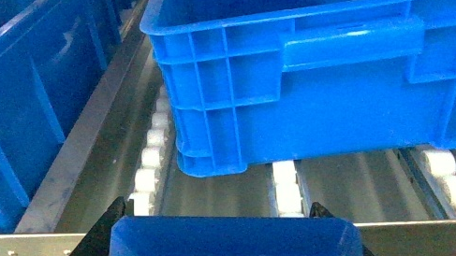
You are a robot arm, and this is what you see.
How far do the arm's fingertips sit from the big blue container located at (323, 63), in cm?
roughly 22.0 cm

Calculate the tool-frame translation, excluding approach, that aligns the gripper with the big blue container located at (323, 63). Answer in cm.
right by 9.4 cm, down by 4.1 cm

